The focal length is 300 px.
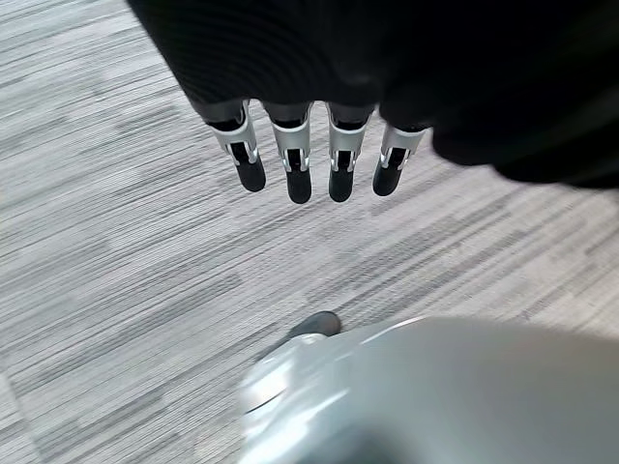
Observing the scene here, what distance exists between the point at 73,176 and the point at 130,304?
0.282 m

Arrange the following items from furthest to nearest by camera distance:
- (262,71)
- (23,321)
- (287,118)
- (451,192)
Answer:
(451,192) → (23,321) → (287,118) → (262,71)

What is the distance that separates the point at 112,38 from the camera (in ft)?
2.291

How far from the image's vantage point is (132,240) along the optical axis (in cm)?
57.2

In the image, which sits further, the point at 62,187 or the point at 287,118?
the point at 62,187

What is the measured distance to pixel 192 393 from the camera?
1.698 feet

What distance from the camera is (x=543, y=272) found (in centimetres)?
63.3

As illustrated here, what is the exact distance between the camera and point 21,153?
1.948 feet

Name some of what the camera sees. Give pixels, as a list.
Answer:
- grey carpet (115, 251)

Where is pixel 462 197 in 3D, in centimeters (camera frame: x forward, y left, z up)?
(67.3, -32.5, 11.5)

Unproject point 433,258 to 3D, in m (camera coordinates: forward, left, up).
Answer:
(0.616, -0.239, -0.019)

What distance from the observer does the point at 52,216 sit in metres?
0.568

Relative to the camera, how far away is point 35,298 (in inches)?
20.86

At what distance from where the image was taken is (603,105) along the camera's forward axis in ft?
0.270

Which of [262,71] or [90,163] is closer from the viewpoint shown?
[262,71]

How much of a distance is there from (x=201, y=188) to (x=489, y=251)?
1.999ft

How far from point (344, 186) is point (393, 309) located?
1.391ft

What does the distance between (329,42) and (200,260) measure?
55.4 cm
